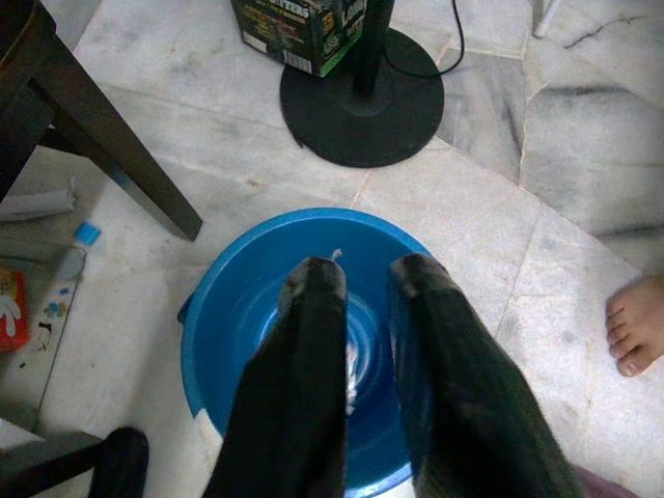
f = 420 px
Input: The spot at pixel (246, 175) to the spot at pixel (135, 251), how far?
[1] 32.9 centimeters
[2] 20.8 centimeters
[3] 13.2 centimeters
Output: 2
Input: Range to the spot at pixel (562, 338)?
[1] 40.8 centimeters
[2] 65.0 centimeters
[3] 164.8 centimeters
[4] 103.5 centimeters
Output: 2
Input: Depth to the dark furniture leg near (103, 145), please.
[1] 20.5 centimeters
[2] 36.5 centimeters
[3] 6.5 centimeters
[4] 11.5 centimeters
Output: 2
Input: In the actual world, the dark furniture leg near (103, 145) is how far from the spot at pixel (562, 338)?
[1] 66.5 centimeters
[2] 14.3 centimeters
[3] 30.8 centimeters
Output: 1
